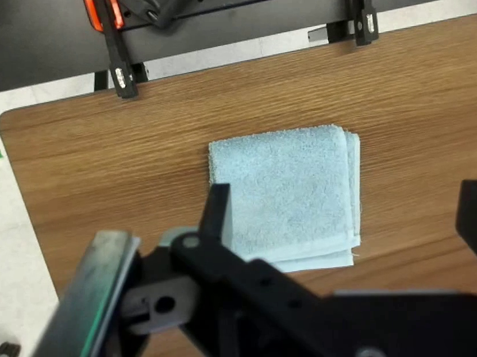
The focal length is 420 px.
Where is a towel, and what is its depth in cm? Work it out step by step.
Location: (289, 196)
Opposite edges: (281, 130), (296, 271)
Apparent size = sqrt((296 - 281)^2 + (271 - 130)^2) = 142 px
Real size ≈ 18.1 cm
Distance from the camera = focal length * real size / apparent size = 420 * 18.1 / 142 = 53.5 cm
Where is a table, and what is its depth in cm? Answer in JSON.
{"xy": [427, 115], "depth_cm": 52.6}
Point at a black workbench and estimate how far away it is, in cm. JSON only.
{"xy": [254, 19], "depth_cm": 46.6}
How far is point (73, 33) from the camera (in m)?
0.445
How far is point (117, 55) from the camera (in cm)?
43.1
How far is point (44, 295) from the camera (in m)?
1.244
